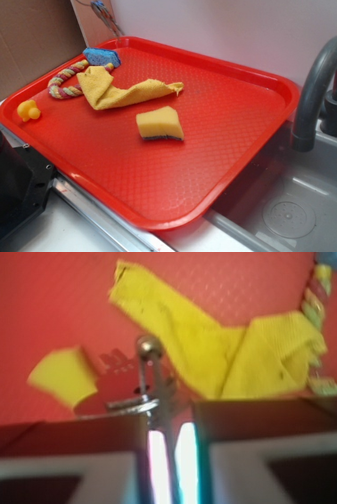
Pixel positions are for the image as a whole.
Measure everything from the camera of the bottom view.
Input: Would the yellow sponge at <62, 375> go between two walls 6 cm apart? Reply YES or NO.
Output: YES.
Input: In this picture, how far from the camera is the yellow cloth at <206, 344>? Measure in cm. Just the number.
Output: 22.3
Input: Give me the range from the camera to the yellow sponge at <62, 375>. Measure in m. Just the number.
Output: 0.219
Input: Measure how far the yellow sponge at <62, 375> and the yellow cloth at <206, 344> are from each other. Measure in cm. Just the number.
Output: 11.0
